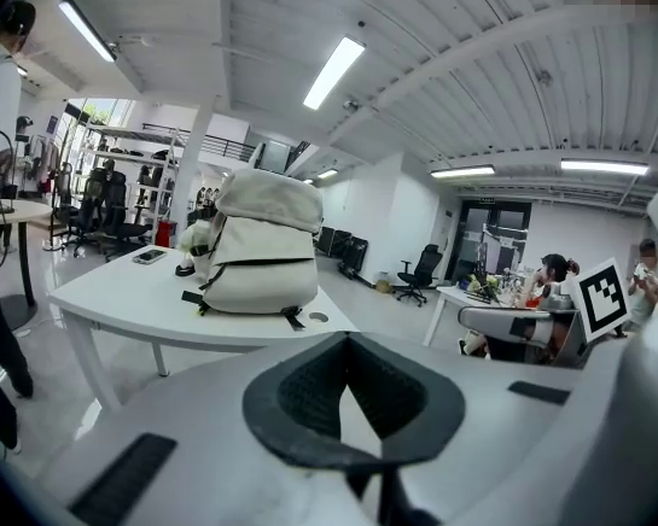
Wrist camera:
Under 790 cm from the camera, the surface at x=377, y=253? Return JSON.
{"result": true}
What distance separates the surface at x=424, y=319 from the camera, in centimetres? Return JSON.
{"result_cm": 246.7}
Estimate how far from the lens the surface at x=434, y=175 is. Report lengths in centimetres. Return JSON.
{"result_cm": 289.2}
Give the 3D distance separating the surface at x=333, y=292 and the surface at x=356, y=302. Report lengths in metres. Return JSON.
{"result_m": 0.421}
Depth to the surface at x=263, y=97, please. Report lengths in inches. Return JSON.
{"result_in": 88.3}
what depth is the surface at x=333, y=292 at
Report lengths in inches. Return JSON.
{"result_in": 115.8}
